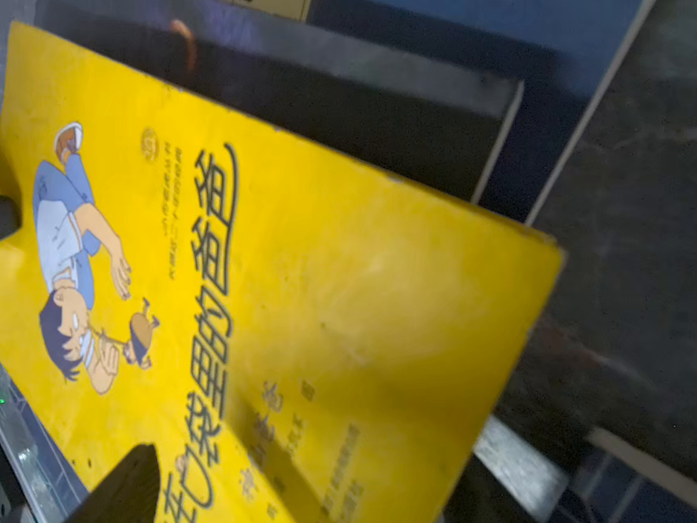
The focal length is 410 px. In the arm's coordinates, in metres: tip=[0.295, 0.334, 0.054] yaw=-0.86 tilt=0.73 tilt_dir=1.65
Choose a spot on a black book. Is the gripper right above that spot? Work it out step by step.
Black book: pixel (339, 91)
Going straight down, the gripper lands at: (295, 470)
Error right in the picture ≈ 0.003 m
Error up in the picture ≈ 0.083 m
Picture right, in the arm's axes = (cos(yaw), sin(yaw)) = (cos(-0.86), sin(-0.86)) = (0.652, -0.758)
Picture up, in the arm's axes = (-sin(yaw), cos(yaw)) = (0.758, 0.652)
Move = error right × picture right + error up × picture up = 0.003 × (0.652, -0.758) + 0.083 × (0.758, 0.652) = (0.065, 0.052) m
Goal = tip + move = (0.295, 0.334) + (0.065, 0.052) = (0.360, 0.386) m
Distance to move = √(0.065² + 0.052²) = 0.083 m
Lined up (within 0.02 m)? 0.083 ≥ 0.02, so no
